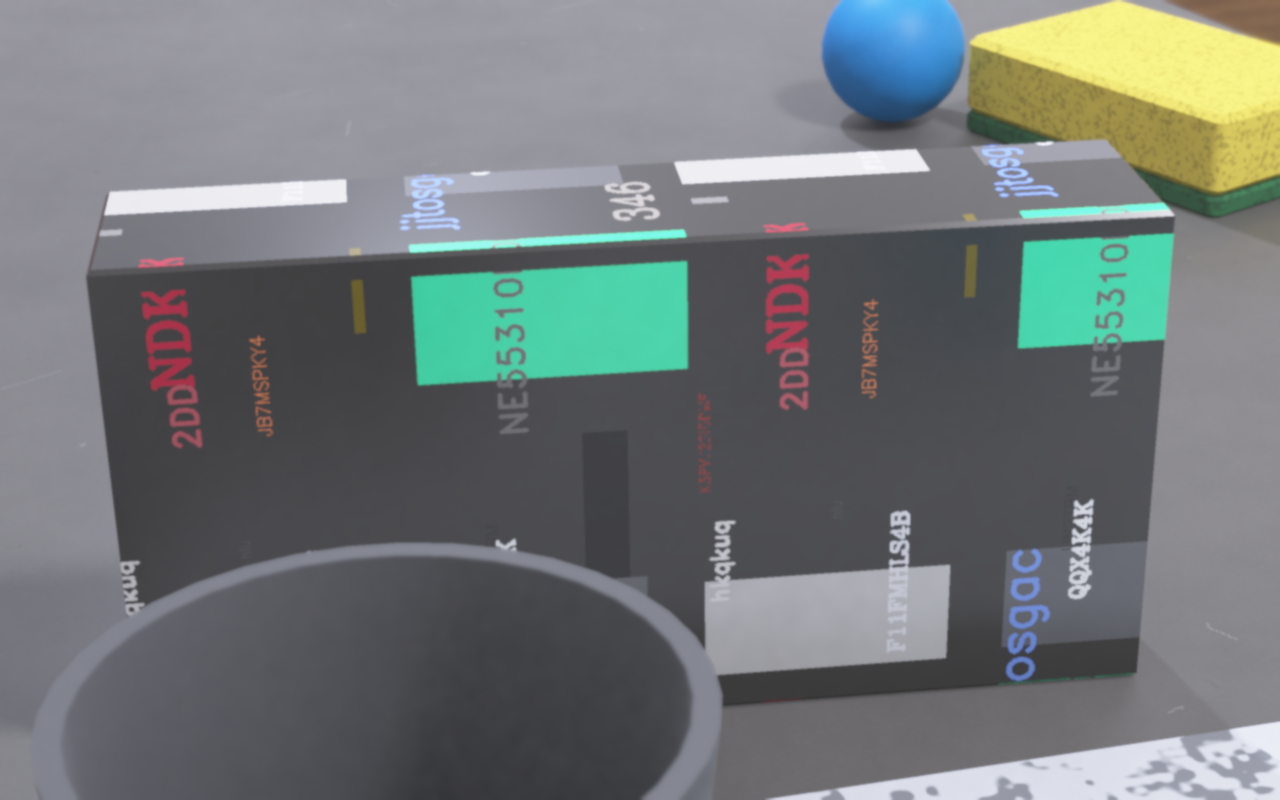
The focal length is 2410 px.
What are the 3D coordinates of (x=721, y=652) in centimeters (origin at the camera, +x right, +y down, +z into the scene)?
(1.4, 4.5, 42.4)

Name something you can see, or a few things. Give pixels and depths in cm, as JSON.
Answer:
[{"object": "sponge", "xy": [1139, 99], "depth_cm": 65.7}]

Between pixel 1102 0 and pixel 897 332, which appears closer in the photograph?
pixel 897 332

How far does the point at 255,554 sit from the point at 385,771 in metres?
0.13

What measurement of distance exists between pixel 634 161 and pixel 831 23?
7.4cm

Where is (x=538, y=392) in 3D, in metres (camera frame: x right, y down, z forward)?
(-0.017, -0.001, 0.399)

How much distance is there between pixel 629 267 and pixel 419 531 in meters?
0.06

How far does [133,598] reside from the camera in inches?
16.01

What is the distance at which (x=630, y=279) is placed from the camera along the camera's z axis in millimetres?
393

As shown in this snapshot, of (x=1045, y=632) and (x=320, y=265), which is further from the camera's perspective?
(x=1045, y=632)

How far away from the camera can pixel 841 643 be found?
0.43m

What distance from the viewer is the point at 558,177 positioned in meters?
0.42

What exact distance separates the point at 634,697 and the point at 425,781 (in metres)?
0.03

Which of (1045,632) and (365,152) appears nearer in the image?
(1045,632)

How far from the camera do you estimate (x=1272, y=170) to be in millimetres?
654

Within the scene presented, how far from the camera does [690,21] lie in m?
0.83

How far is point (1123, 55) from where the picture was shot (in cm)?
68.6

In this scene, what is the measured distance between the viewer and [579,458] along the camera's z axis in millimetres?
405
